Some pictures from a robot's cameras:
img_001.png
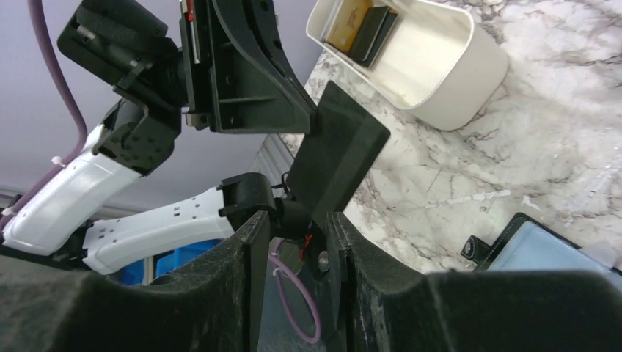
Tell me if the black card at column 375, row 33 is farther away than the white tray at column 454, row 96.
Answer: yes
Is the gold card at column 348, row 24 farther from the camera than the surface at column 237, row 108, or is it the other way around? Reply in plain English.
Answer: Comparing the gold card at column 348, row 24 with the surface at column 237, row 108, the object at greater depth is the gold card at column 348, row 24.
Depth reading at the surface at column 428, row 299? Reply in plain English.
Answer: The z-distance from the camera to the surface at column 428, row 299 is 3.6 cm.
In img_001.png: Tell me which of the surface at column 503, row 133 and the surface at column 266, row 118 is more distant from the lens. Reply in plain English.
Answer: Of the surface at column 503, row 133 and the surface at column 266, row 118, the one sitting further away is the surface at column 503, row 133.
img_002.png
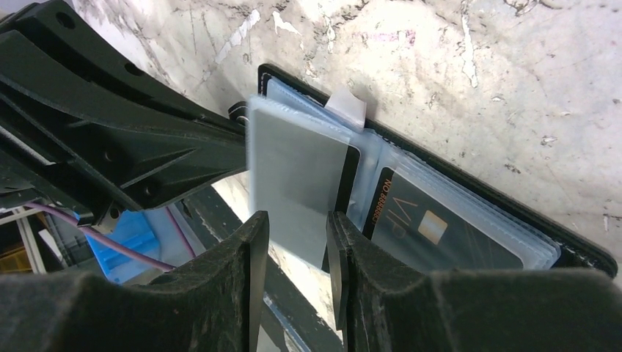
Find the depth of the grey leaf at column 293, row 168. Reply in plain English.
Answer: Seen from the camera, the grey leaf at column 293, row 168 lies at a depth of 14.7 cm.
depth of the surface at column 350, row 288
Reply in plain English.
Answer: The picture puts the surface at column 350, row 288 at a depth of 7.8 cm.
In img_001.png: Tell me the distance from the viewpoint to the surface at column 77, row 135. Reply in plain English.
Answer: The camera's distance to the surface at column 77, row 135 comes out to 59.9 cm.
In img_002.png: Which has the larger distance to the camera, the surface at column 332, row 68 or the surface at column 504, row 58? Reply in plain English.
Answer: Between the surface at column 504, row 58 and the surface at column 332, row 68, the one that lies farther from the camera is the surface at column 332, row 68.
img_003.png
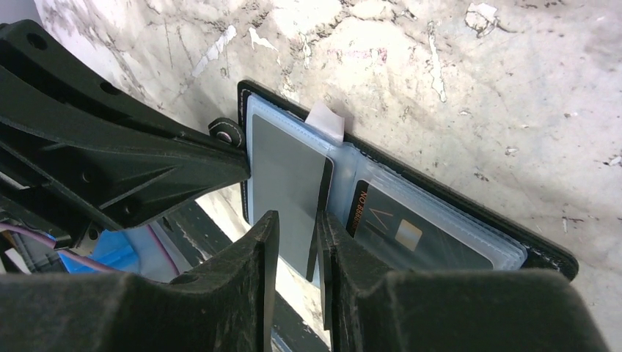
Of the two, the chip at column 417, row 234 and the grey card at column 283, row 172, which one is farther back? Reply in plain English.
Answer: Checking the chip at column 417, row 234 against the grey card at column 283, row 172, the farther from the camera turns out to be the grey card.
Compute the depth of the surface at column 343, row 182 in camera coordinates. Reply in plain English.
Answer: The surface at column 343, row 182 appears at a camera distance of 13.1 cm.
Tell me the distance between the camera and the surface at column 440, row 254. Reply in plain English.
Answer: The depth of the surface at column 440, row 254 is 11.0 cm.
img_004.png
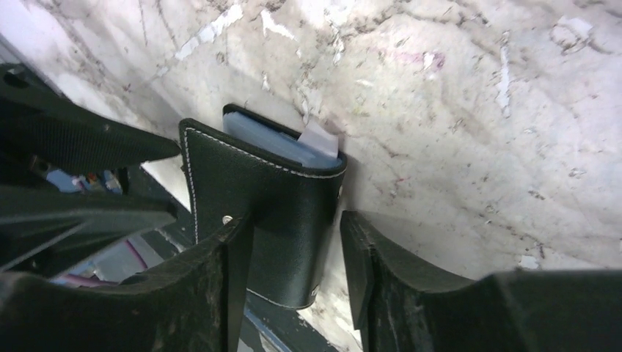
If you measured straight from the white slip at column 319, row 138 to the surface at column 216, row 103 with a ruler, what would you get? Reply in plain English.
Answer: The white slip at column 319, row 138 and the surface at column 216, row 103 are 7.0 cm apart.
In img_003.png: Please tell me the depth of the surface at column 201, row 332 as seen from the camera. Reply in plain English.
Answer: Relative to the camera, the surface at column 201, row 332 sits at a depth of 5.1 cm.
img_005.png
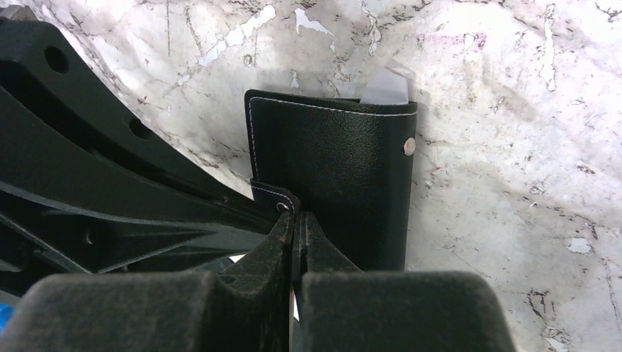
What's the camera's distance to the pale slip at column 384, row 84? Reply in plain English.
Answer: The range from the camera to the pale slip at column 384, row 84 is 12.2 cm.
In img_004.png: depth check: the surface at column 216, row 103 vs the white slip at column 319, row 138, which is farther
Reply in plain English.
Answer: Between the surface at column 216, row 103 and the white slip at column 319, row 138, the one lying at greater depth is the surface at column 216, row 103.
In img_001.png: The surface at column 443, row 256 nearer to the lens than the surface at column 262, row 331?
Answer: yes
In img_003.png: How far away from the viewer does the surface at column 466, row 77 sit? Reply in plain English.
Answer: The picture puts the surface at column 466, row 77 at a depth of 9.3 cm.
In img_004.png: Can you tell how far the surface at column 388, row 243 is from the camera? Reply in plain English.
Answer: In camera coordinates, the surface at column 388, row 243 has a depth of 10.2 cm.
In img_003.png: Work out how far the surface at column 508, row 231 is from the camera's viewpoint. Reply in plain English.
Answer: The camera sees the surface at column 508, row 231 at a depth of 9.6 cm.
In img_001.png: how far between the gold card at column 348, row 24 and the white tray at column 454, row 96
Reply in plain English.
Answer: The distance of the gold card at column 348, row 24 from the white tray at column 454, row 96 is about 29.0 cm.
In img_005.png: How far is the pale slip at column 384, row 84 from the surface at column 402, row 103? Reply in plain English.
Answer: The pale slip at column 384, row 84 and the surface at column 402, row 103 sit about 1.1 cm from each other.
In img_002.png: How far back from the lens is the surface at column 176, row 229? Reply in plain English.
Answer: Looking through the camera, the surface at column 176, row 229 is about 46.3 cm away.
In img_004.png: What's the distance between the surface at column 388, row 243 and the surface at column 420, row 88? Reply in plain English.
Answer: The distance from the surface at column 388, row 243 to the surface at column 420, row 88 is 5.2 cm.
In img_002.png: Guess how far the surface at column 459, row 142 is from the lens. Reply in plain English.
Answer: Along the camera's viewing axis, the surface at column 459, row 142 is 10.3 cm out.
